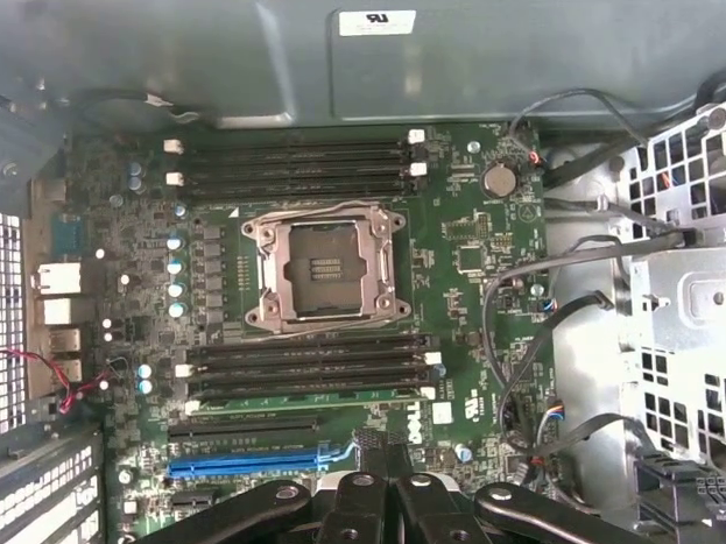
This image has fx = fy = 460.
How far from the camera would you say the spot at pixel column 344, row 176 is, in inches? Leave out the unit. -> 11.5
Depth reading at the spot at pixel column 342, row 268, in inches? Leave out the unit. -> 11.4
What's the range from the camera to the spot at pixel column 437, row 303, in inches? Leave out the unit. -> 11.6
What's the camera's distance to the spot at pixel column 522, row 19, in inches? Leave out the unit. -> 7.5
